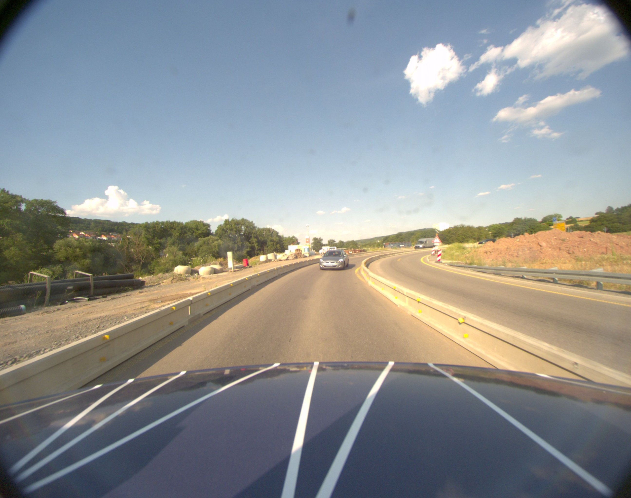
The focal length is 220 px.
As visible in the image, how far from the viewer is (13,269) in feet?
210

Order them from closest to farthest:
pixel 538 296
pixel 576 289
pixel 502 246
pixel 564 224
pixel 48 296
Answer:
pixel 538 296, pixel 576 289, pixel 48 296, pixel 502 246, pixel 564 224

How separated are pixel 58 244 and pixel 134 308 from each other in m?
96.8

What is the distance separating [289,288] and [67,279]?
40.6 ft

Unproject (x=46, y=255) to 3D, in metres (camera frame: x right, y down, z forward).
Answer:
(-86.40, 1.38, 70.72)

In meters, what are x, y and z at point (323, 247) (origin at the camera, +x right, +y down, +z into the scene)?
(2.26, -1.16, 70.21)

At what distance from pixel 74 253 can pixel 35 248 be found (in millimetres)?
10337

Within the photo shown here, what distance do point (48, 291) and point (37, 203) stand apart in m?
103

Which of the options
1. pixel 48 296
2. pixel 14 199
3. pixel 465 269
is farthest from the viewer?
pixel 14 199

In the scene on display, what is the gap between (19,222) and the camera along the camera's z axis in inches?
2584

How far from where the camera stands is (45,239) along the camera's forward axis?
74.1 metres

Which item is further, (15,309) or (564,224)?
(564,224)

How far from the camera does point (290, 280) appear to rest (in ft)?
37.8

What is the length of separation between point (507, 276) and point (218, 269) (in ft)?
69.5

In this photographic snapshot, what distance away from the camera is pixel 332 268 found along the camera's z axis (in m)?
16.2

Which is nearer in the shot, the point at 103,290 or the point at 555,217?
the point at 103,290

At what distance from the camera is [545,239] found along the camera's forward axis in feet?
93.2

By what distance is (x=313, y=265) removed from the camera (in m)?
20.6

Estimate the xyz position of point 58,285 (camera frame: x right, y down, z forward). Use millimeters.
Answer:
(-12137, 1617, 10427)

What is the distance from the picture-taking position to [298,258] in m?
35.6

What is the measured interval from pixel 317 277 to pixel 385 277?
3.84m

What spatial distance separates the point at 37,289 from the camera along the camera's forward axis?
9536 mm

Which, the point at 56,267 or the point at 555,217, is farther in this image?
the point at 56,267
